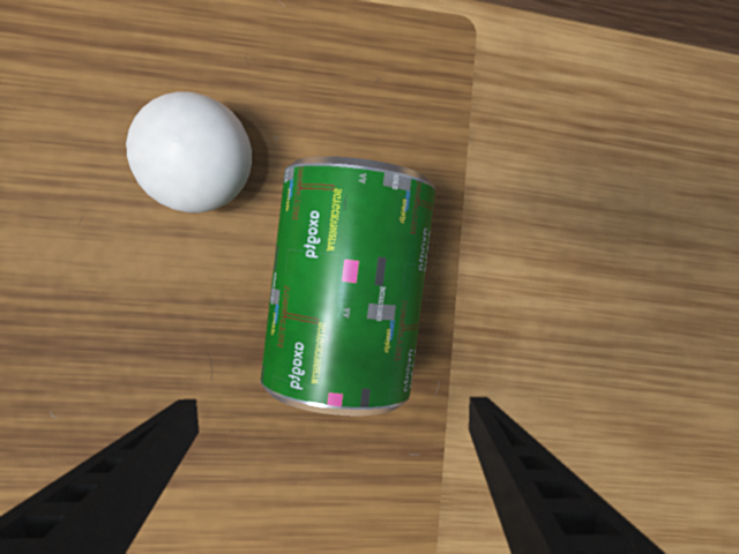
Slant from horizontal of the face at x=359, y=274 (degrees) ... 3
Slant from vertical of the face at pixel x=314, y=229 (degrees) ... 57
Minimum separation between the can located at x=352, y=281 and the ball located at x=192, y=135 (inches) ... 0.7
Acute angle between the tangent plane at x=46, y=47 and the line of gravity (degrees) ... 90
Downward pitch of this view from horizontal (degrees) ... 82
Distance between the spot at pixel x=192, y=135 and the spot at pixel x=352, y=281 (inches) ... 3.7
